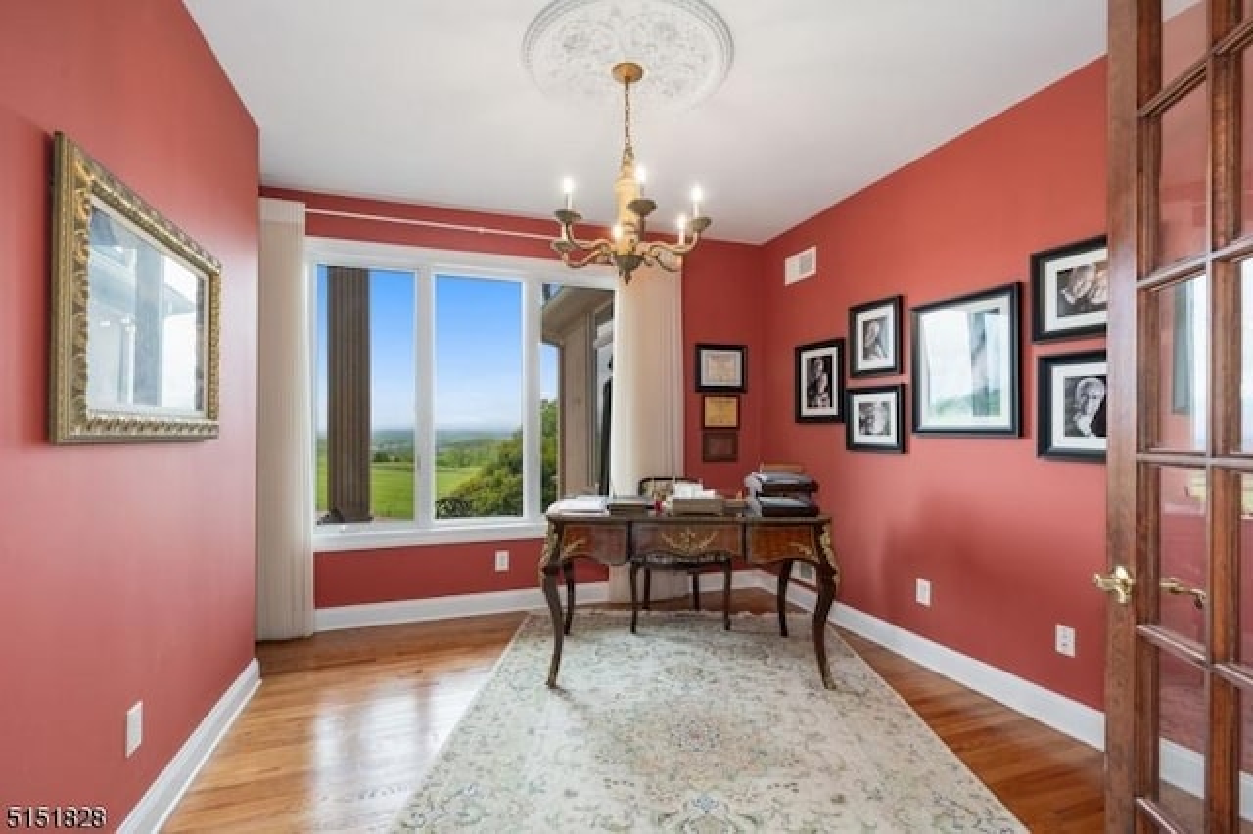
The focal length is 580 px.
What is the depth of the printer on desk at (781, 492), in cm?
287.1
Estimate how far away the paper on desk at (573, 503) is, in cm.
275.8
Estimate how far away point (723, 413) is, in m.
4.320
